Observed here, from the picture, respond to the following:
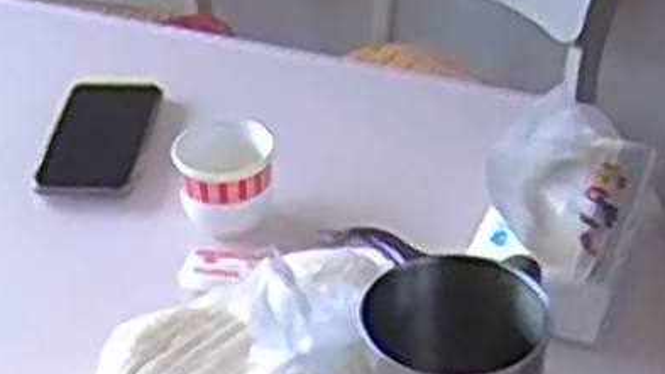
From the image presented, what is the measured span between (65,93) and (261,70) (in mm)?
196

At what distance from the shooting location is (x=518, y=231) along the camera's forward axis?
876 mm

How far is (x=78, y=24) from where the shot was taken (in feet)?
4.05

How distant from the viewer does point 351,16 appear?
6.314ft

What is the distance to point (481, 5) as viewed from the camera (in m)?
1.80

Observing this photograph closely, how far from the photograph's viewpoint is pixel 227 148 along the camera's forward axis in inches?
36.73

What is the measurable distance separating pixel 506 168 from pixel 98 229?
0.31 m

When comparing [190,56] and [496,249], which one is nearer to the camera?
[496,249]

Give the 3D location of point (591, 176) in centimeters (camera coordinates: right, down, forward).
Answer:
(17.4, -0.7, 90.3)

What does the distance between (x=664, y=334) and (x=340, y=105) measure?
0.42 m

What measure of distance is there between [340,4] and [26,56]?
2.612ft

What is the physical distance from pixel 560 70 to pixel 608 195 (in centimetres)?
86.6

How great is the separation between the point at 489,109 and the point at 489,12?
68.9 centimetres

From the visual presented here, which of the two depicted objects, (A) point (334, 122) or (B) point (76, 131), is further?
(A) point (334, 122)

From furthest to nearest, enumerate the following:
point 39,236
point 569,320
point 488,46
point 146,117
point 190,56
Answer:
point 488,46, point 190,56, point 146,117, point 39,236, point 569,320

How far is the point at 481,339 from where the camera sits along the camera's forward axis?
812 mm

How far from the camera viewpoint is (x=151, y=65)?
124.4 centimetres

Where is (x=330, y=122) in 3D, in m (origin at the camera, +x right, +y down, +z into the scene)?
(-0.002, -0.058, 1.217)

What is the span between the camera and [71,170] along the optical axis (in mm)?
1021

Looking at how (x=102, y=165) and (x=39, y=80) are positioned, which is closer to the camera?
(x=102, y=165)

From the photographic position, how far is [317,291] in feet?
2.43

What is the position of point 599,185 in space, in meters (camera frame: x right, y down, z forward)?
(0.179, -0.001, 0.897)

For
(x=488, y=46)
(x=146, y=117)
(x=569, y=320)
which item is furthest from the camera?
(x=488, y=46)
